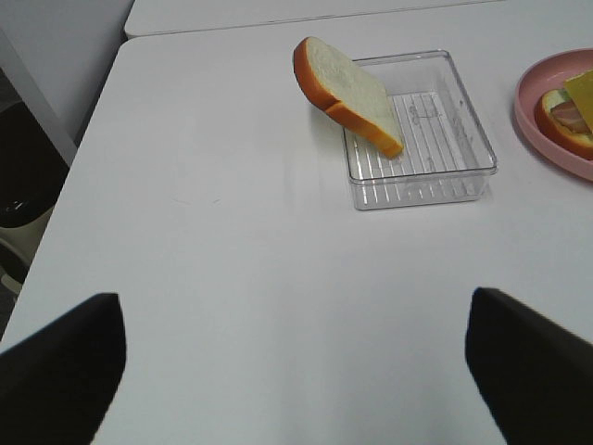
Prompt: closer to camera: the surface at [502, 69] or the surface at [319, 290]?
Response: The surface at [319, 290]

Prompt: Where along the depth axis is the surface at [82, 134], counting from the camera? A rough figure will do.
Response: ~608 mm

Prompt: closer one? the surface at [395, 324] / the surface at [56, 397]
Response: The surface at [56, 397]

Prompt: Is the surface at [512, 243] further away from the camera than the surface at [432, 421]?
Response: Yep

